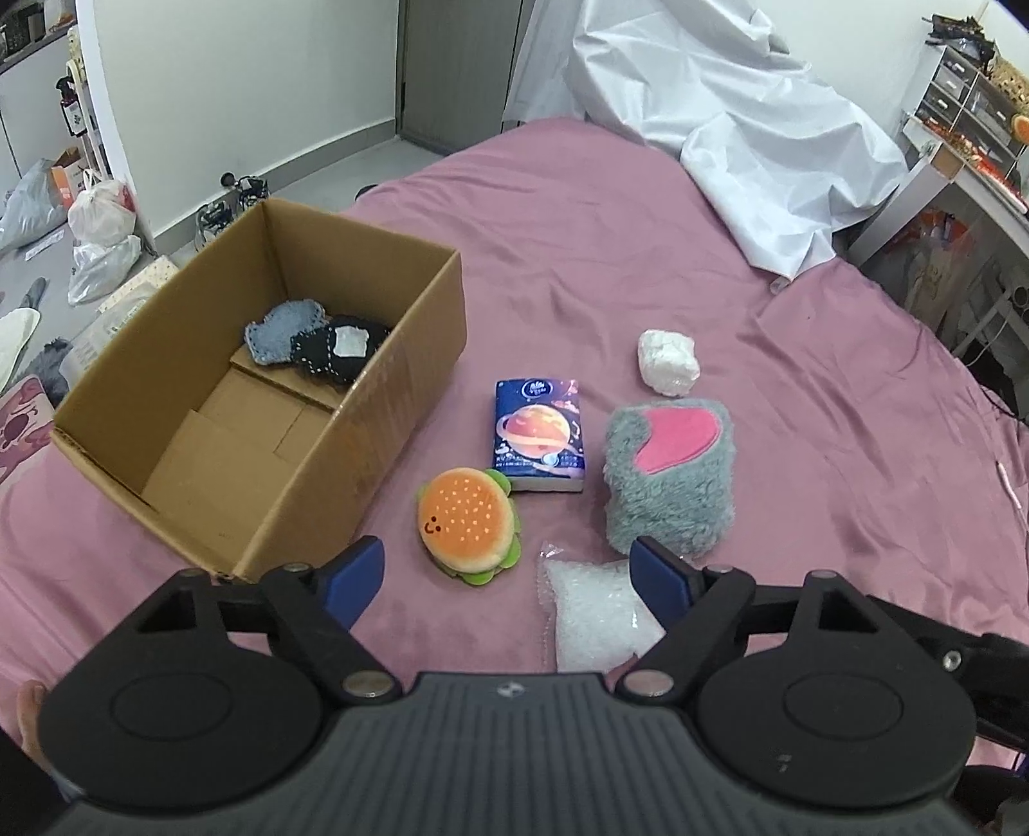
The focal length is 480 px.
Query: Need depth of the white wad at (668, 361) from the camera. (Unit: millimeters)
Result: Somewhere near 300 mm.
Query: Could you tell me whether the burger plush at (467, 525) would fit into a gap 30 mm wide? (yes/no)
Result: No
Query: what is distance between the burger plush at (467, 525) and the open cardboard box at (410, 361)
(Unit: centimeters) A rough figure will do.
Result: Around 9 cm.
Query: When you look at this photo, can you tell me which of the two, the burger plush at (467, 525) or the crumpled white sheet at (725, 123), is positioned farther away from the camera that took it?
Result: The crumpled white sheet is deeper.
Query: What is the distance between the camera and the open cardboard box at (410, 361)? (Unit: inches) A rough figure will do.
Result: I'd estimate 9 in.
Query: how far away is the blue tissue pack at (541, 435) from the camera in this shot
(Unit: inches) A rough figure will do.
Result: Approximately 11 in.
